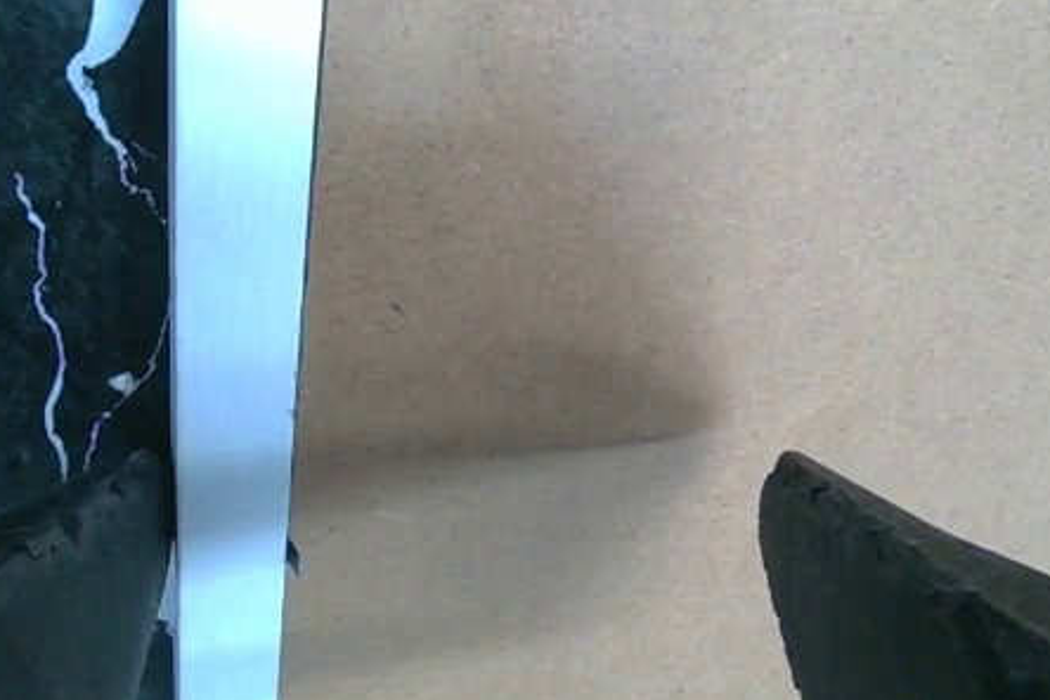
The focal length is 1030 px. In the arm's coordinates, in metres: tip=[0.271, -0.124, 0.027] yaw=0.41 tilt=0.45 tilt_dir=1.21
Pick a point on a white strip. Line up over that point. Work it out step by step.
White strip: at (237, 74)
Spot straight below the gripper: (455, 447)
Error right in the picture ≈ -0.026 m
Error up in the picture ≈ 0.059 m
Picture right, in the arm's axes = (cos(yaw), sin(yaw)) = (cos(0.41), sin(0.41)) = (0.917, 0.399)
Picture up, in the arm's axes = (-sin(yaw), cos(yaw)) = (-0.399, 0.917)
Move = error right × picture right + error up × picture up = -0.026 × (0.917, 0.399) + 0.059 × (-0.399, 0.917) = (-0.047, 0.044) m
Target = tip + move = (0.271, -0.124) + (-0.047, 0.044) = (0.224, -0.080) m
Length of the move = √((-0.047)² + 0.044²) = 0.064 m
Lined up before the move (within 0.02 m)? 0.064 ≥ 0.02, so no
